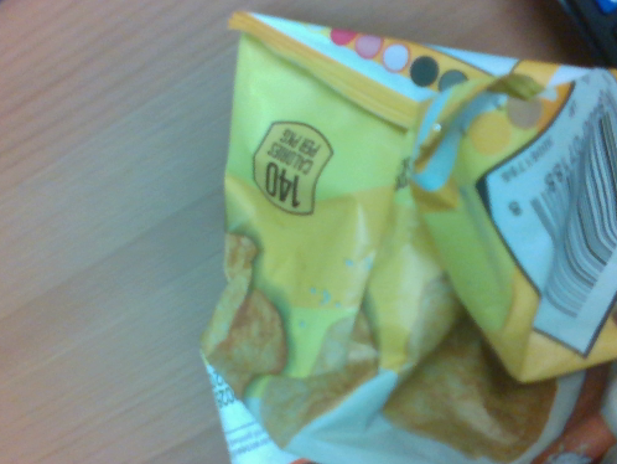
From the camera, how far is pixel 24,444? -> 18.8 centimetres
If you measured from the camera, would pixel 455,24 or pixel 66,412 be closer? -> pixel 455,24
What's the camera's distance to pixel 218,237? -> 17.3 centimetres
